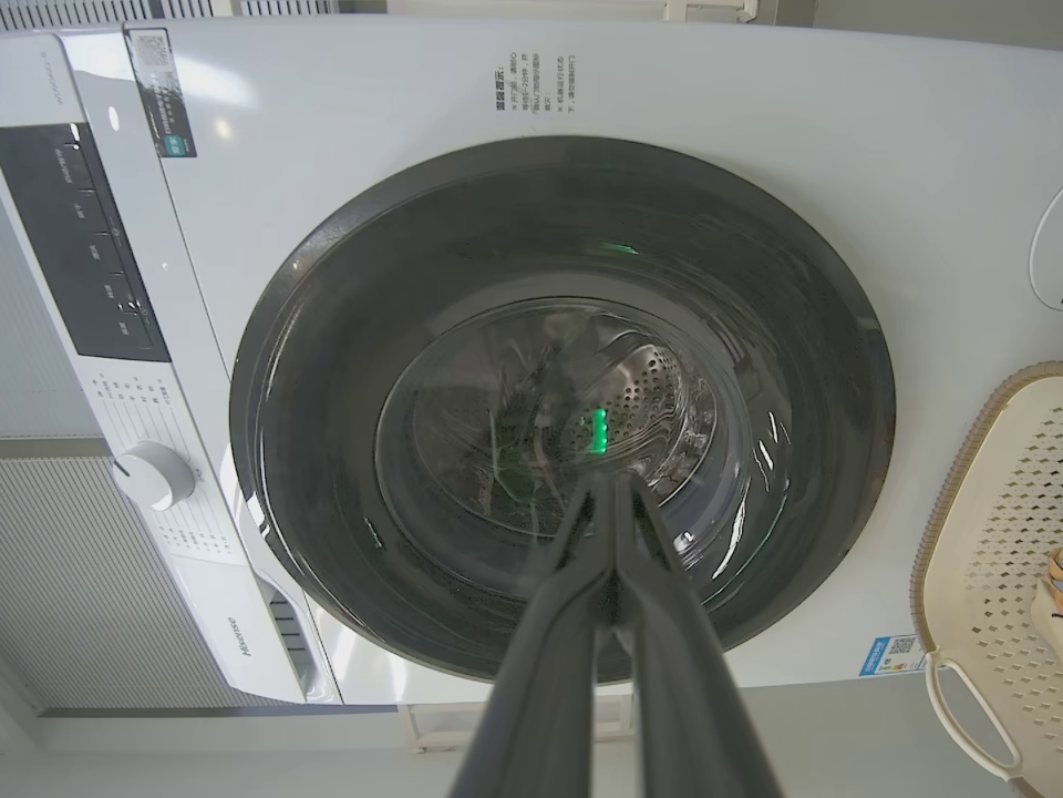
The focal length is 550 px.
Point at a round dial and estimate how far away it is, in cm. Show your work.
Position in the image: (153, 476)
Endpoints: (134, 447), (173, 505)
Size in pixels = sqrt((173 - 134)^2 + (505 - 447)^2) = 70 px
Physical size ≈ 4.9 cm
Depth = focal length * physical size / size in pixels = 550 * 4.9 / 70 = 38.5 cm
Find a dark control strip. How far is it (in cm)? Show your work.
Position in the image: (72, 243)
Endpoints: (37, 125), (121, 359)
Size in pixels = sqrt((121 - 37)^2 + (359 - 125)^2) = 249 px
Physical size ≈ 14.2 cm
Depth = focal length * physical size / size in pixels = 550 * 14.2 / 249 = 31.4 cm
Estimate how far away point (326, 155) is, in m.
0.306
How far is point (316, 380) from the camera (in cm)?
35.1
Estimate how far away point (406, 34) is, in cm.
28.2
